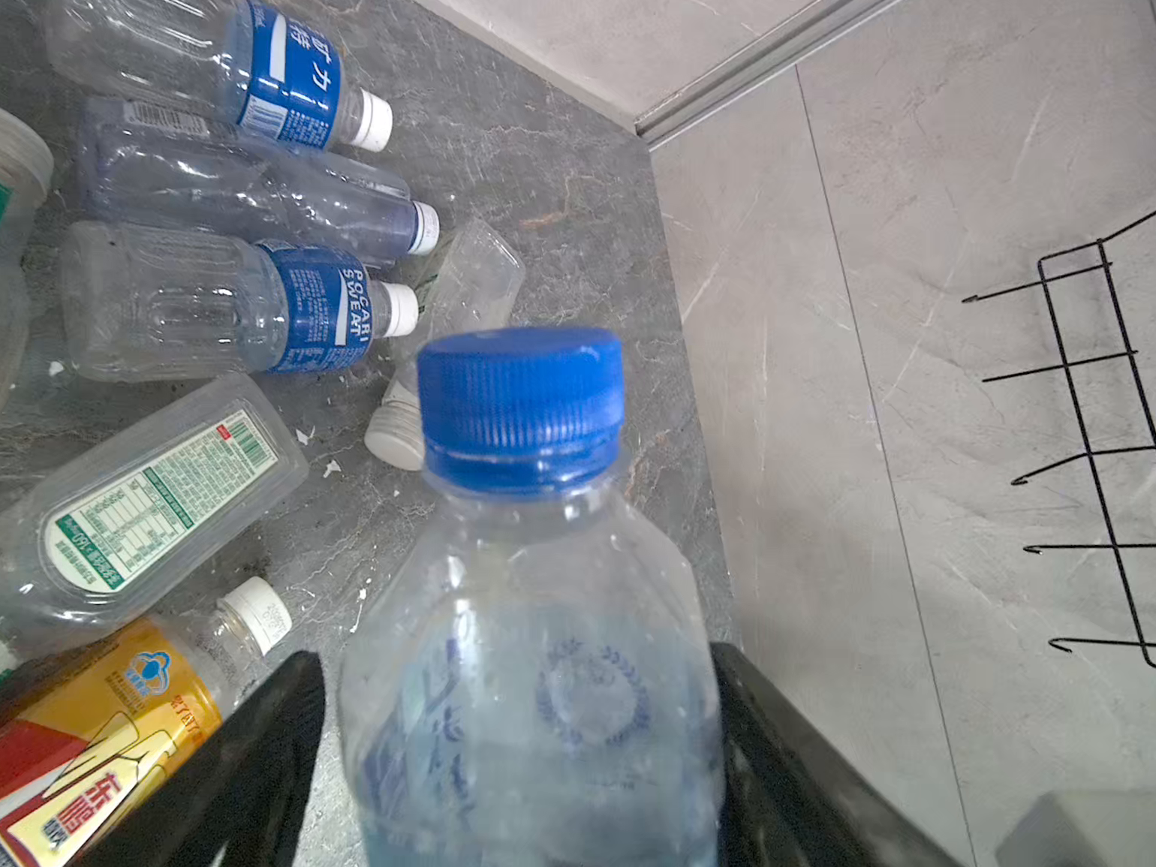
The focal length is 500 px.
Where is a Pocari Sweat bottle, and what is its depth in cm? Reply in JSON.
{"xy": [530, 690], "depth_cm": 7.3}
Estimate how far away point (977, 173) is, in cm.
50.1
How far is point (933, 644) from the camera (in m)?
0.547
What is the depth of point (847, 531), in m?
0.598
